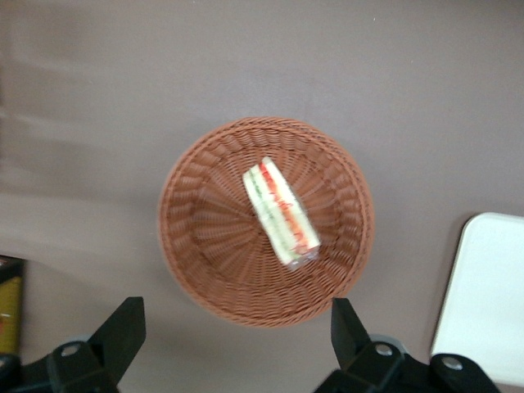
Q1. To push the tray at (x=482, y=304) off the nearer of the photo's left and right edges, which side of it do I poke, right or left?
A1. left

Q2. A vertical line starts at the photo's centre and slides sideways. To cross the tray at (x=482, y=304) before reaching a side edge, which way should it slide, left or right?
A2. right

